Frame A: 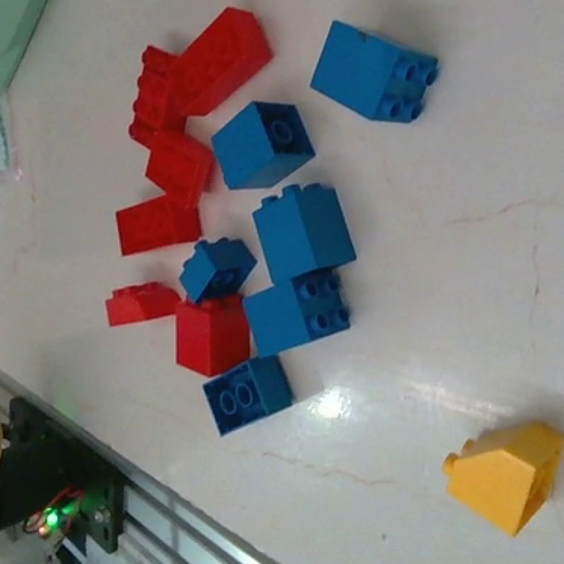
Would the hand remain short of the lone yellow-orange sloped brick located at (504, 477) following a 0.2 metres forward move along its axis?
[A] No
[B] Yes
[A] No

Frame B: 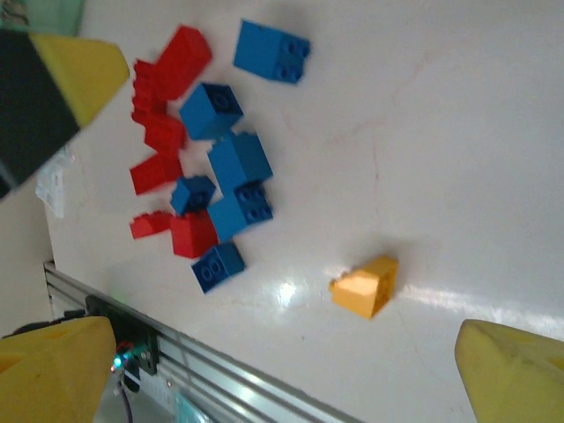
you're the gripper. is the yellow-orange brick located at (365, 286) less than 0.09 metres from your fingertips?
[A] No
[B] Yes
[A] No

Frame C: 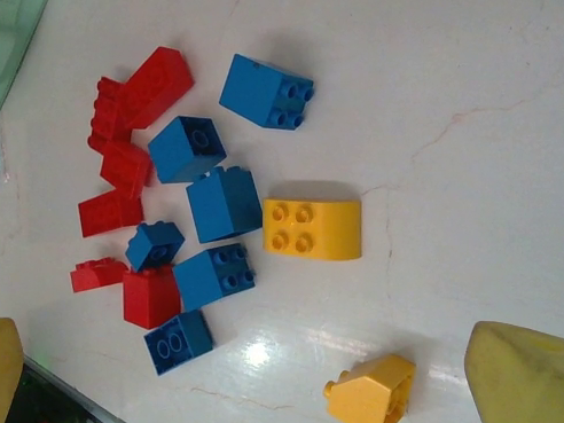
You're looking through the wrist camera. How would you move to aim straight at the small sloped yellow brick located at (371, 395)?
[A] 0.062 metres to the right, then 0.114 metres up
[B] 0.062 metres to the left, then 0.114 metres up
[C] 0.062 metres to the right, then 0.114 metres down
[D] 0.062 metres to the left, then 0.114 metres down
[C] 0.062 metres to the right, then 0.114 metres down

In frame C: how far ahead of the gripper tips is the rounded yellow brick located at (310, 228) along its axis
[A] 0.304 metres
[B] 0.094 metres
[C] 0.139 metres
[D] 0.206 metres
[C] 0.139 metres

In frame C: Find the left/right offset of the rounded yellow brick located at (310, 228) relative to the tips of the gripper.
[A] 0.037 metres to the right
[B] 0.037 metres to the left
[A] 0.037 metres to the right

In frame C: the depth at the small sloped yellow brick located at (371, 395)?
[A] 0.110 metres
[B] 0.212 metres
[B] 0.212 metres

